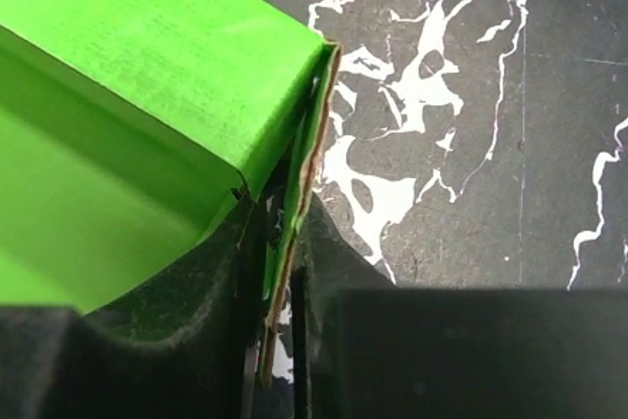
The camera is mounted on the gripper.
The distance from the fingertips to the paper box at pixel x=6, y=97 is 3.1 in.
